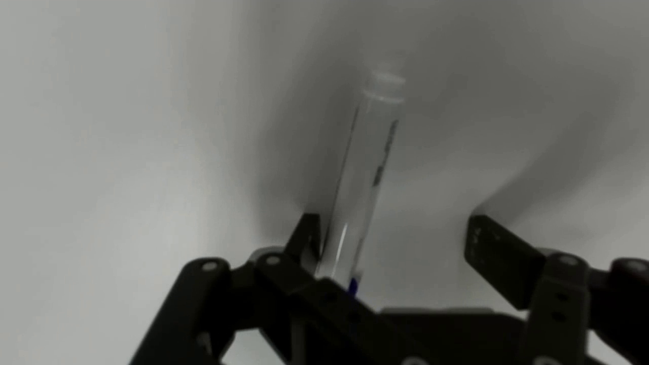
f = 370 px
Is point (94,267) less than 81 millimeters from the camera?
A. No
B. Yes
A
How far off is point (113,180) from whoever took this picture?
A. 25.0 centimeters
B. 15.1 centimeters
B
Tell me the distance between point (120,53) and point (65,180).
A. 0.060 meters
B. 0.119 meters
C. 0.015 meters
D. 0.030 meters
A
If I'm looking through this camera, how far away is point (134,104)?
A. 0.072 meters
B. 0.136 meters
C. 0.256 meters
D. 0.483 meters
B
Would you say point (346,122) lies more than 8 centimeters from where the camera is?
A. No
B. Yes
B
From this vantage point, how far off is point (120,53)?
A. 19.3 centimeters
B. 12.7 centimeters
B
